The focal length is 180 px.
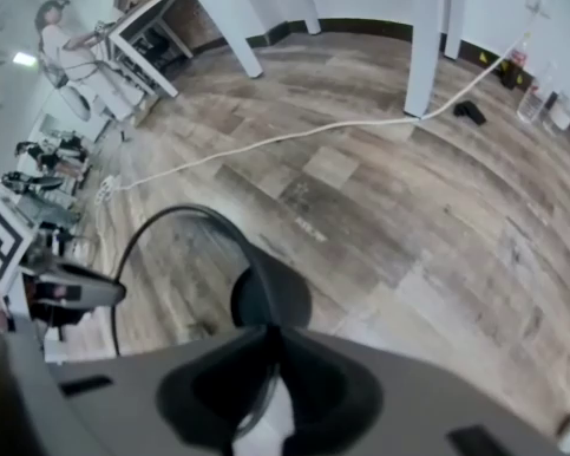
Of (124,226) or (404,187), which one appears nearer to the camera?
(404,187)

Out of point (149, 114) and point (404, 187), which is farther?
point (149, 114)

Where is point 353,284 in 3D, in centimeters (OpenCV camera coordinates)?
(13.7, 10.9, 33.2)

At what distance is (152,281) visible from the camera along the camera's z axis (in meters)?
0.533

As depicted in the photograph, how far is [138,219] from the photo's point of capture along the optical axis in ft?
2.331

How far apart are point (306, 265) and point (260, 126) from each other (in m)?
0.506

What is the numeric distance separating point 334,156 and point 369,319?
0.387m

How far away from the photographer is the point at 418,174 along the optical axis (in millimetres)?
356

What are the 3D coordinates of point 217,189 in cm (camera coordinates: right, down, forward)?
(-21.8, -12.8, 55.1)

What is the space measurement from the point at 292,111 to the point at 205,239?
51.1 centimetres

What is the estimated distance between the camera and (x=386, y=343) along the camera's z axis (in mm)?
272

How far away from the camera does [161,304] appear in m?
0.484

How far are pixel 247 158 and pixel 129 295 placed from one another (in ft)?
2.449

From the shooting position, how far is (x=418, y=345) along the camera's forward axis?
25.0 centimetres

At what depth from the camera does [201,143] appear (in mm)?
699

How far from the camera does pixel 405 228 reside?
1.089 ft

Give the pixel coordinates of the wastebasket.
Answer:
(272, 293)
